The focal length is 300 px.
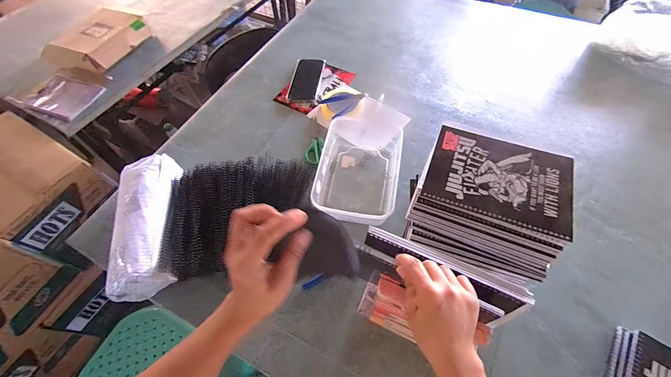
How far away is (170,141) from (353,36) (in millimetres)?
662

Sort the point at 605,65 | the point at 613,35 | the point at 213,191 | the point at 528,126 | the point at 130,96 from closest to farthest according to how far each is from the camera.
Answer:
the point at 213,191
the point at 528,126
the point at 605,65
the point at 613,35
the point at 130,96

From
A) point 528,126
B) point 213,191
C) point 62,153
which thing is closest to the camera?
point 213,191

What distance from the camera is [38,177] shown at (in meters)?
1.115

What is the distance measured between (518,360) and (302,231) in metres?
0.429

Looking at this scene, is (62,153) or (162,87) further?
(162,87)

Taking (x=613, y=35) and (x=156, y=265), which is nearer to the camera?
(x=156, y=265)

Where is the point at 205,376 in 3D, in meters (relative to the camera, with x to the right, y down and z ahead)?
(-0.144, 0.207, 0.334)

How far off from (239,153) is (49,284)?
90.3 cm

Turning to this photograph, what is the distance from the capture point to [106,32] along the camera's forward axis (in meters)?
1.203

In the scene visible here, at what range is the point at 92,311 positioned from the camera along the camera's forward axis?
1.191m

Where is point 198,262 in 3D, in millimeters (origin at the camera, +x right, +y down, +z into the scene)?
(-239, 130, 528)

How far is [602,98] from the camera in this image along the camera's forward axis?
784mm

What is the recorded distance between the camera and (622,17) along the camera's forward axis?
901 mm

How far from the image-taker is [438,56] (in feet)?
2.999

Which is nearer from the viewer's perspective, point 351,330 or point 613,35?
point 351,330

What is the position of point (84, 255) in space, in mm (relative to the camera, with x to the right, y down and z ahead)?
(-887, 238, 1069)

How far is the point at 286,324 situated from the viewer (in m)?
0.528

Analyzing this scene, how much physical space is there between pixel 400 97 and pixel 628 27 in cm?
72.4

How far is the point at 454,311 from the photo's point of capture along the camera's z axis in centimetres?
31.2

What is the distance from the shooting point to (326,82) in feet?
2.746

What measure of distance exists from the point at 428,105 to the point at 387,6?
1.814 ft

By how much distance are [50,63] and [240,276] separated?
161.6 centimetres
